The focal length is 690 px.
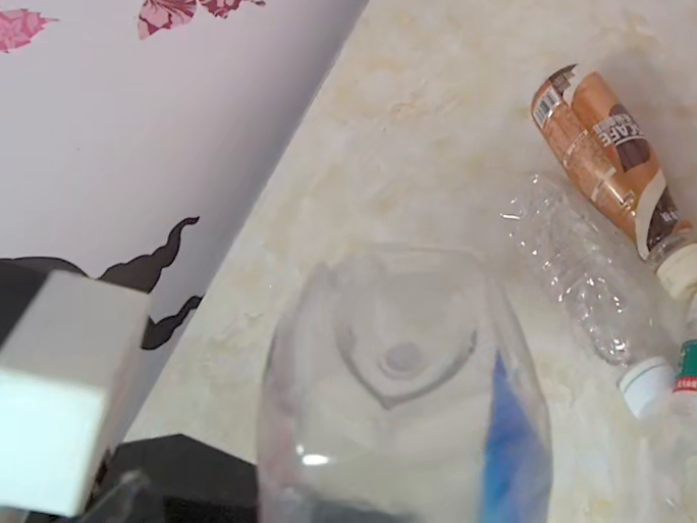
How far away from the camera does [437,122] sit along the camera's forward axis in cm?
61.4

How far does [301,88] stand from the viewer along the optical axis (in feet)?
2.67

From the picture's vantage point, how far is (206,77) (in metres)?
0.74

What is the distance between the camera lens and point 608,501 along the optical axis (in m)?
0.41

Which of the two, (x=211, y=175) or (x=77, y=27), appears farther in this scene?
(x=211, y=175)

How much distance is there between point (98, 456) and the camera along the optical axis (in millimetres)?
138

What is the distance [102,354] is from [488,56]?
53.1 centimetres

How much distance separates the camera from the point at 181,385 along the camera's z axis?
0.71m

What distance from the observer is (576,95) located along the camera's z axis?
445mm

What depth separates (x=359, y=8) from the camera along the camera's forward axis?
32.57 inches

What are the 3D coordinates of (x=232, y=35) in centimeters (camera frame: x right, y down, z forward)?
(-12.5, -23.5, 74.5)

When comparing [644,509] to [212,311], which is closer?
[644,509]

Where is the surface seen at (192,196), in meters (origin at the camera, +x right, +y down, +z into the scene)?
(-0.166, -0.073, 0.777)

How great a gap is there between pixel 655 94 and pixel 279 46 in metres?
0.45

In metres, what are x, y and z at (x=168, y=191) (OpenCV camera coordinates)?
(-0.186, -0.077, 0.760)

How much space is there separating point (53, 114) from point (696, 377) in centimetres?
58.4

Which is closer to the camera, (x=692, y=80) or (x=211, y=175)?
(x=692, y=80)

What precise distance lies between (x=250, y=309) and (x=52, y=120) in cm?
24.6

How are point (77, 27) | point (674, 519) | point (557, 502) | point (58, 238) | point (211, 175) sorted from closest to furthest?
point (674, 519) < point (557, 502) < point (77, 27) < point (58, 238) < point (211, 175)

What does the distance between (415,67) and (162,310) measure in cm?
36.9

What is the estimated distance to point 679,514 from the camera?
0.38 metres

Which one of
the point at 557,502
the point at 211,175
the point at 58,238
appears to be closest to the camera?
the point at 557,502

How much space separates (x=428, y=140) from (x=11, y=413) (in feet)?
1.69
